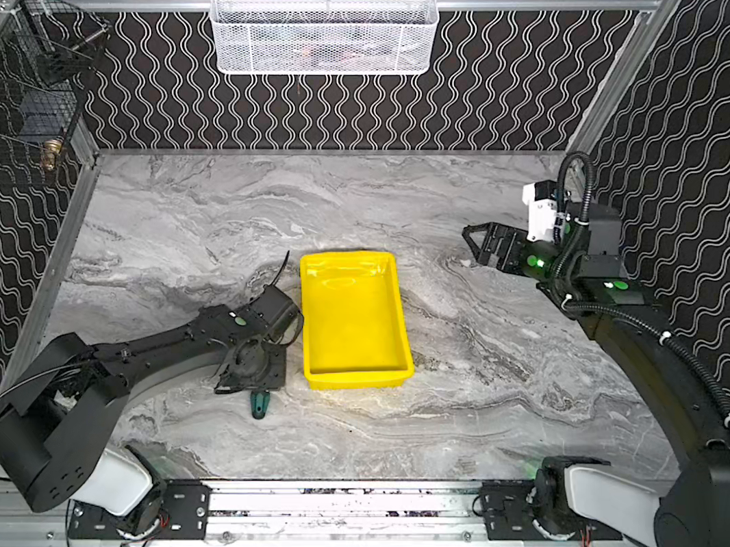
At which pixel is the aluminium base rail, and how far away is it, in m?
(239, 513), 0.767 m
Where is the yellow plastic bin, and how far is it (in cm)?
(354, 323), 93.5 cm
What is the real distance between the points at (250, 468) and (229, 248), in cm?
42.2
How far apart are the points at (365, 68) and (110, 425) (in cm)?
71.0
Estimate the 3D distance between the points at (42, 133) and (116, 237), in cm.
28.8
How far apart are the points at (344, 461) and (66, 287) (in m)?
0.619
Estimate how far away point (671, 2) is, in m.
0.939
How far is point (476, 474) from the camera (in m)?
0.799
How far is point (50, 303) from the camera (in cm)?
100.0
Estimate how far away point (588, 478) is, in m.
0.618
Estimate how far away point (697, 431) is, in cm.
44.4
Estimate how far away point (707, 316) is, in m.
0.849
